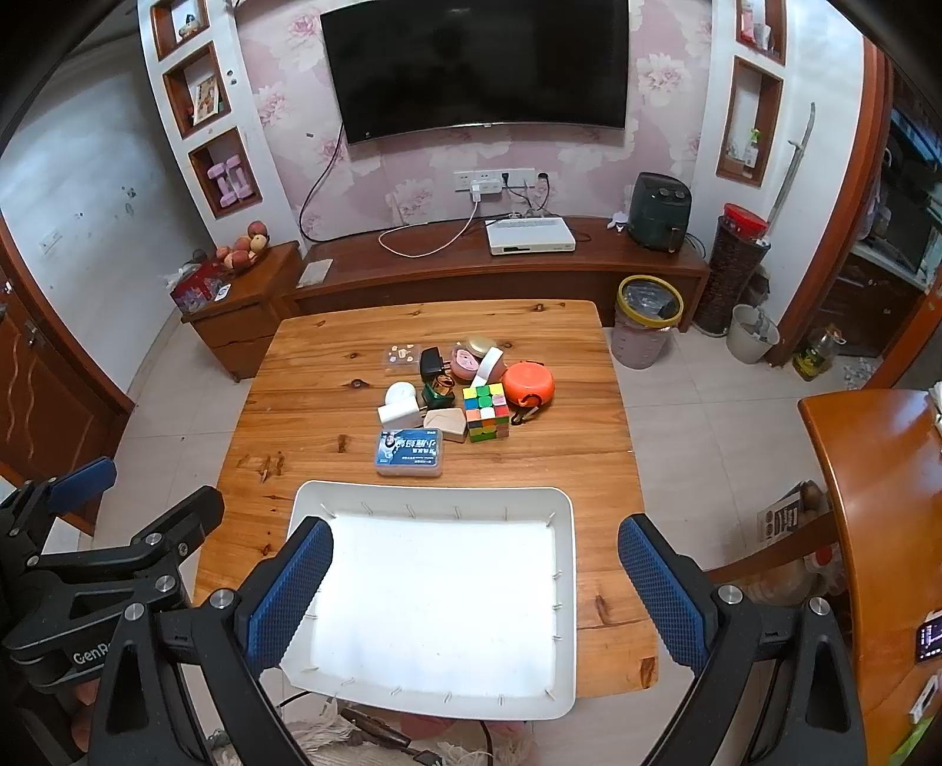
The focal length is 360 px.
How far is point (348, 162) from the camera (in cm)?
114.6
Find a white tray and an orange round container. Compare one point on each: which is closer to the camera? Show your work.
White tray: at (443, 607), depth ~ 38.1 cm
Orange round container: at (528, 384), depth ~ 49.0 cm
Compare the depths: 38.1 < 49.0
Closer: white tray
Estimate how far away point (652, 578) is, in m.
0.09
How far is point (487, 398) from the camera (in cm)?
47.4
